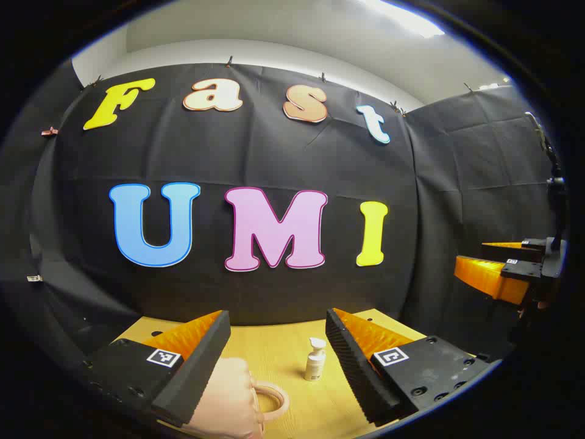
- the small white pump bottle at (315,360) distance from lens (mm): 351
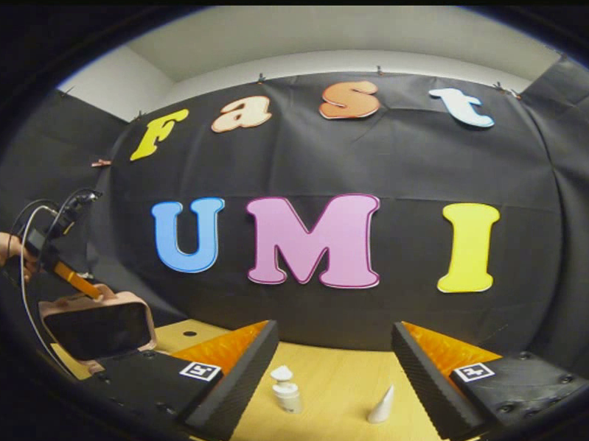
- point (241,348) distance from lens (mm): 98
